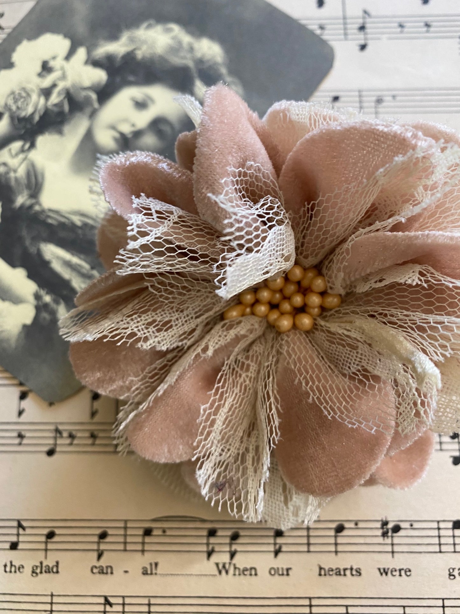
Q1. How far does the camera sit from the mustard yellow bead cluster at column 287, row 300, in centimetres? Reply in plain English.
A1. The camera is separated from the mustard yellow bead cluster at column 287, row 300 by 12.6 centimetres.

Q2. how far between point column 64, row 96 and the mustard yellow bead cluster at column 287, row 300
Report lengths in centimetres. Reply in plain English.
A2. The direct distance between point column 64, row 96 and the mustard yellow bead cluster at column 287, row 300 works out to 9.5 centimetres.

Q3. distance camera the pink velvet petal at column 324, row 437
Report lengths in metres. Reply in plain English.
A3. The z-distance from the camera to the pink velvet petal at column 324, row 437 is 0.122 metres.

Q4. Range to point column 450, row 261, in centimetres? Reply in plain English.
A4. Point column 450, row 261 is at a depth of 11.4 centimetres.

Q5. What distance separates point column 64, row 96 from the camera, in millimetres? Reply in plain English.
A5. Looking through the camera, point column 64, row 96 is about 176 millimetres away.

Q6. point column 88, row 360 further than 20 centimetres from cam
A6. No

